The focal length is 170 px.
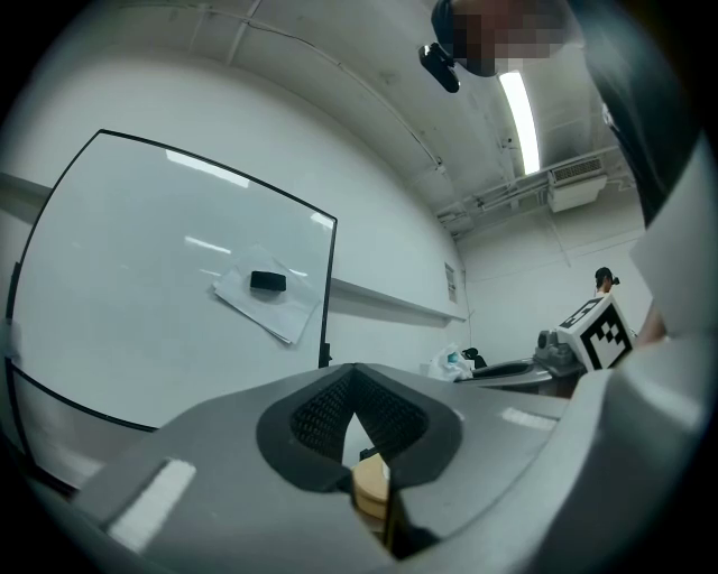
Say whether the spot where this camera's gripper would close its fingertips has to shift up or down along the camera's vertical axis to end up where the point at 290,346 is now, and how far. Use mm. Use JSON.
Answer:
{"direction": "down", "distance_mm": 158}

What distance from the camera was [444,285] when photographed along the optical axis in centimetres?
208.6

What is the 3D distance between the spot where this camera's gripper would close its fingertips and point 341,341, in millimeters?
997

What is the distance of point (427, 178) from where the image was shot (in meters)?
1.958

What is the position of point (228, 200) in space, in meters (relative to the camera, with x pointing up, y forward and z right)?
(0.301, 0.474, -0.453)

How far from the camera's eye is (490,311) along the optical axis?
2365 mm

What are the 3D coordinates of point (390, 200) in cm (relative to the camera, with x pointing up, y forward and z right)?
(86.3, 158.7, 34.2)

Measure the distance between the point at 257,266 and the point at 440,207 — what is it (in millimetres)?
2827

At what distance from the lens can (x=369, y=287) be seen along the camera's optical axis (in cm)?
109.2

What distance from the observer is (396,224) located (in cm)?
153.7

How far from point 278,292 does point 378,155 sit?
2.019 metres

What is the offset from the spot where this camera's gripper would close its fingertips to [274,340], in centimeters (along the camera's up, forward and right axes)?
(-12.7, 39.8, -27.8)

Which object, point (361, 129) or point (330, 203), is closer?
point (330, 203)

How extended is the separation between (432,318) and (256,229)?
6.700 feet

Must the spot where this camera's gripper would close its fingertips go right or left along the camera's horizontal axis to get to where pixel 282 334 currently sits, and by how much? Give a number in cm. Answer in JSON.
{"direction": "left", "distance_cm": 25.7}

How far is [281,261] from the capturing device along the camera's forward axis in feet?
1.891

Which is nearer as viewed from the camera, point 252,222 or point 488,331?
point 252,222

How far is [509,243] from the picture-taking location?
2.293 meters

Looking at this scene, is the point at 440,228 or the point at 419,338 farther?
the point at 440,228

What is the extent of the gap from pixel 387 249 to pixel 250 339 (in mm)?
1142

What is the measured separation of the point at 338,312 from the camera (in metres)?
1.088

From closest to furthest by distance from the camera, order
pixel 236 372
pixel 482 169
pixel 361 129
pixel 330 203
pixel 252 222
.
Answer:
pixel 236 372 → pixel 252 222 → pixel 330 203 → pixel 361 129 → pixel 482 169

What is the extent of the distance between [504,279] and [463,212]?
4.270 ft

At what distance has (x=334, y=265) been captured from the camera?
93.9cm

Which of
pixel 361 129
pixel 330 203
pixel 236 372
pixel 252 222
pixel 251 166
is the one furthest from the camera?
pixel 361 129

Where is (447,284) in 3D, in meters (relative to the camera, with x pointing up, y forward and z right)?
(0.015, 2.167, 1.236)

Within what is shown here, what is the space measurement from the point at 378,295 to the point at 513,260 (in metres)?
2.679
